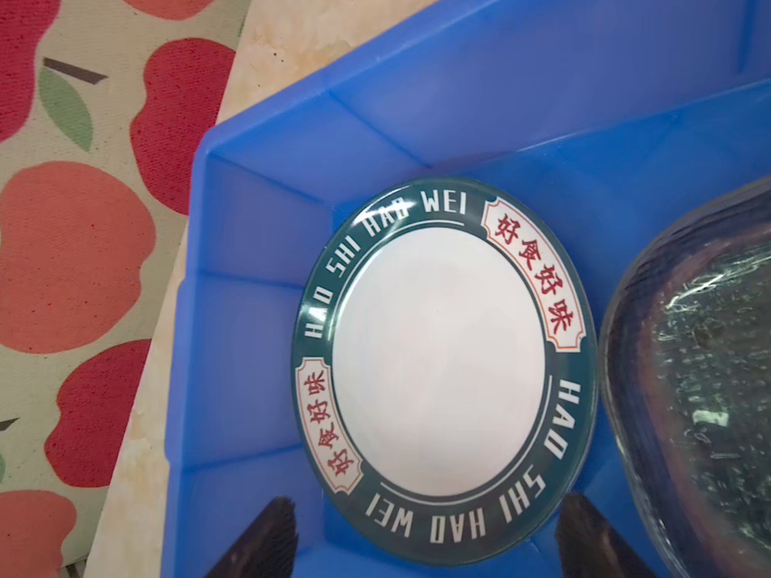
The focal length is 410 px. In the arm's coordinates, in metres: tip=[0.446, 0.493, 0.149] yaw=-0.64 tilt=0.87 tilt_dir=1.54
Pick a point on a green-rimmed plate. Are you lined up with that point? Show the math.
Green-rimmed plate: at (442, 372)
Going straight down, the gripper lands at: (550, 453)
Gap right in the image ≈ -0.059 m
Gap up in the image ≈ 0.032 m
Image right, in the arm's axes = (cos(yaw), sin(yaw)) = (cos(-0.64), sin(-0.64)) = (0.802, -0.597)
Image up, in the arm's axes = (-sin(yaw), cos(yaw)) = (0.597, 0.802)
Move = gap right * image right + gap up * image up = -0.059 * (0.802, -0.597) + 0.032 * (0.597, 0.802) = (-0.028, 0.061) m
Goal = tip + move = (0.446, 0.493) + (-0.028, 0.061) = (0.418, 0.554) m
Distance to move = sqrt((-0.028)^2 + 0.061^2) = 0.067 m
Lined up (within 0.02 m)? 0.067 >= 0.02, so no
